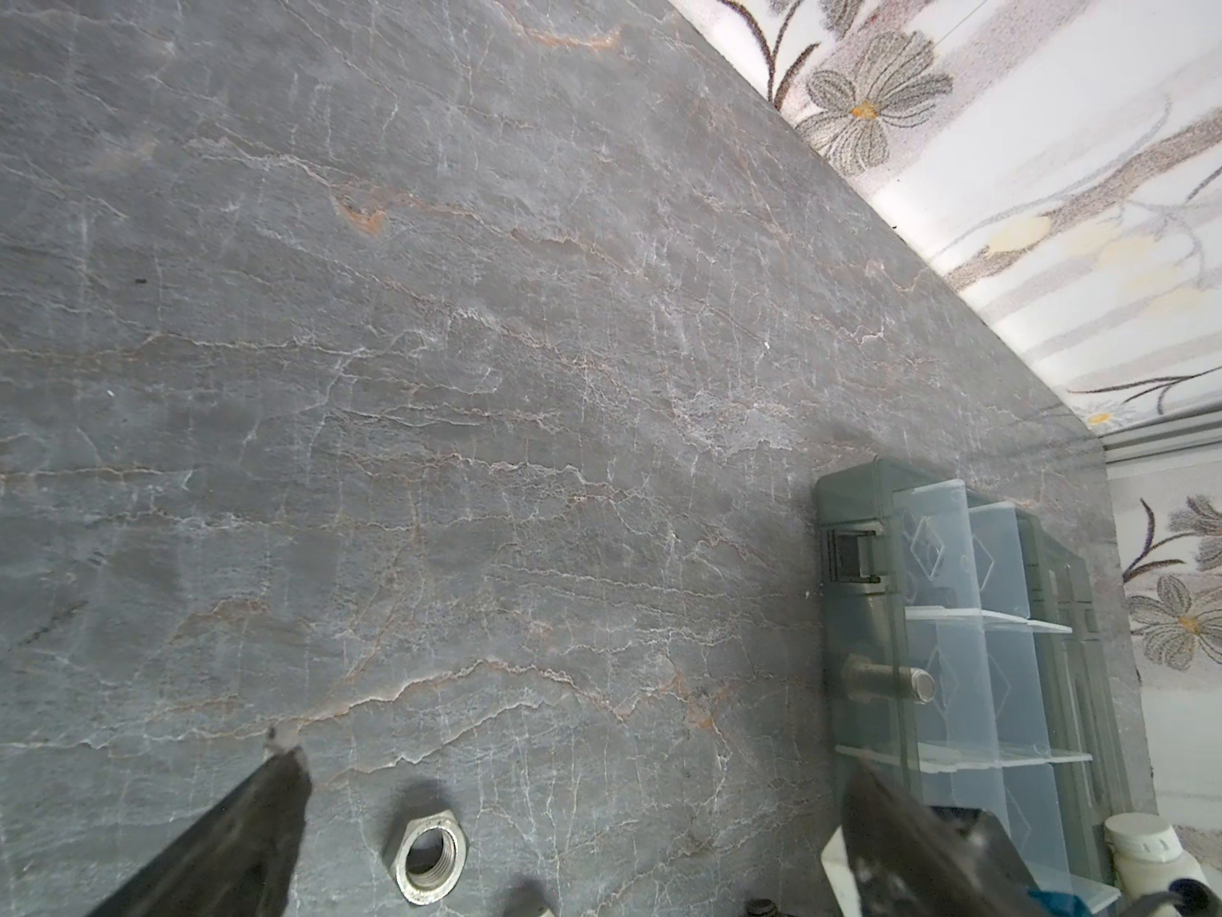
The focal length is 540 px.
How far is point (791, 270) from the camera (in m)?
0.366
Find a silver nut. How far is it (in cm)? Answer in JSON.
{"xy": [423, 870], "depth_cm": 17.9}
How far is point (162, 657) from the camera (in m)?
0.156
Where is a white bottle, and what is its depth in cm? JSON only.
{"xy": [1150, 856], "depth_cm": 41.0}
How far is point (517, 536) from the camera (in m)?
0.222
